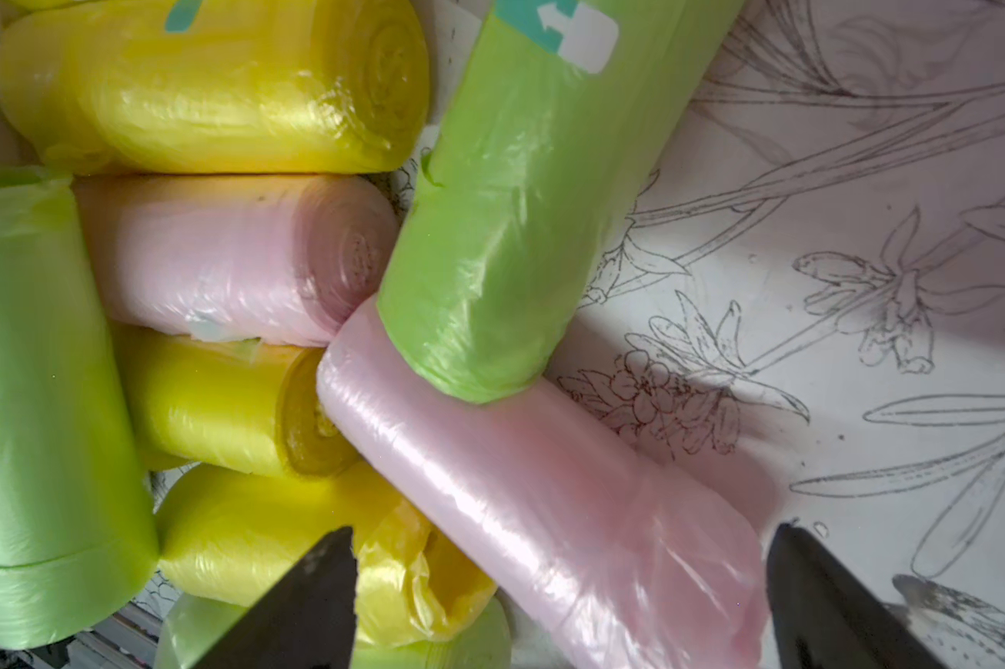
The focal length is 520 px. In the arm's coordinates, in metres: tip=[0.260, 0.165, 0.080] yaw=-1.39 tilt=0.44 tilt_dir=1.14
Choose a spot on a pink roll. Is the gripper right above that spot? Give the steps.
Pink roll: pixel (556, 454)
Going straight down, the gripper lands at: (651, 393)
Gap right in the image ≈ -0.019 m
Gap up in the image ≈ -0.006 m
Image right, in the arm's axes = (cos(yaw), sin(yaw)) = (cos(-1.39), sin(-1.39)) = (0.180, -0.984)
Image up, in the arm's axes = (-sin(yaw), cos(yaw)) = (0.984, 0.180)
Move = gap right × image right + gap up × image up = -0.019 × (0.180, -0.984) + (-0.006) × (0.984, 0.180) = (-0.009, 0.018) m
Target = tip + move = (0.260, 0.165) + (-0.009, 0.018) = (0.251, 0.183) m
Length of the move = √((-0.009)² + 0.018²) = 0.02012 m
Lined up (within 0.02 m)? 0.02012 ≥ 0.02, so no
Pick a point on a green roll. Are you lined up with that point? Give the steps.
Green roll: pixel (579, 118)
Going straight down, the gripper lands at: (651, 393)
Gap right in the image ≈ -0.008 m
Gap up in the image ≈ 0.076 m
Image right, in the arm's axes = (cos(yaw), sin(yaw)) = (cos(-1.39), sin(-1.39)) = (0.180, -0.984)
Image up, in the arm's axes = (-sin(yaw), cos(yaw)) = (0.984, 0.180)
Move = gap right × image right + gap up × image up = -0.008 × (0.180, -0.984) + 0.076 × (0.984, 0.180) = (0.073, 0.022) m
Target = tip + move = (0.260, 0.165) + (0.073, 0.022) = (0.333, 0.187) m
Length of the move = √(0.073² + 0.022²) = 0.076 m
Lined up (within 0.02 m)? 0.076 ≥ 0.02, so no
